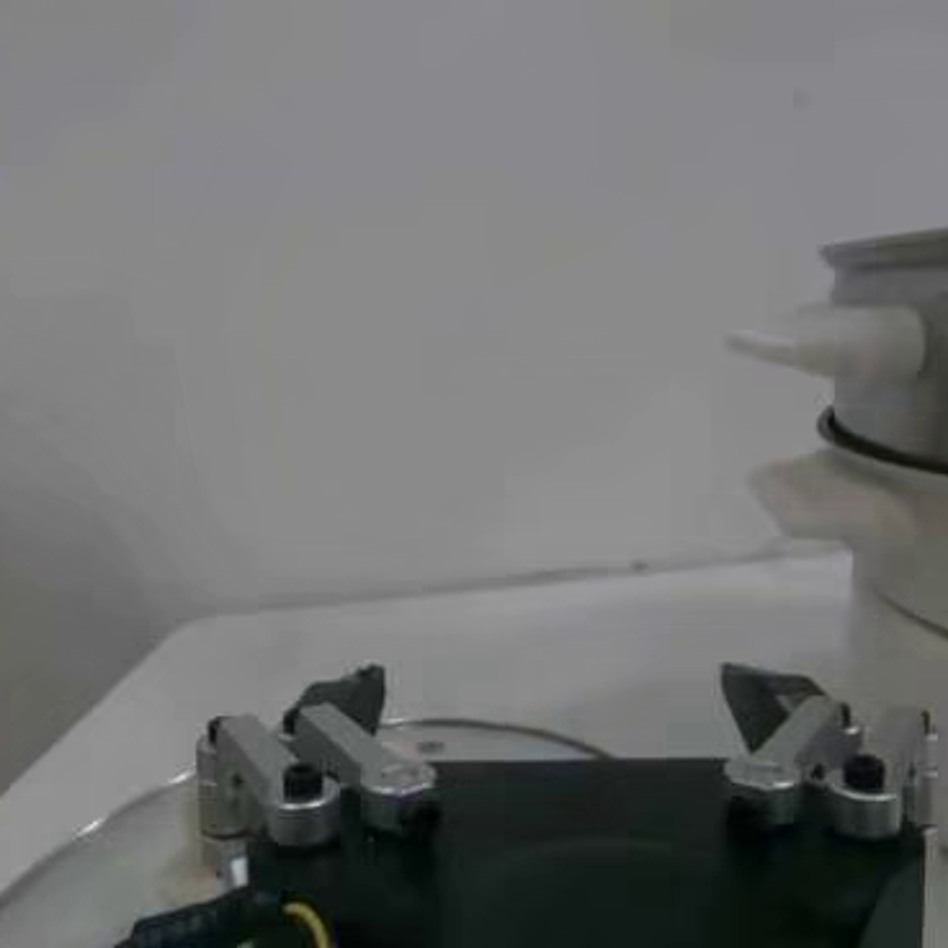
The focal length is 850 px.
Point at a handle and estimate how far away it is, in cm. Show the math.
Location: (823, 498)
Edge pixels: (815, 537), (856, 474)
Apparent size = √((856 - 815)² + (537 - 474)²) = 75 px
True size ≈ 2.8 cm
Distance = focal length × true size / apparent size = 850 × 2.8 / 75 = 31.7 cm
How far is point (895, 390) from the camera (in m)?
0.285
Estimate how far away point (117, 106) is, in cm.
57.6
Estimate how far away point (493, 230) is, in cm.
59.4
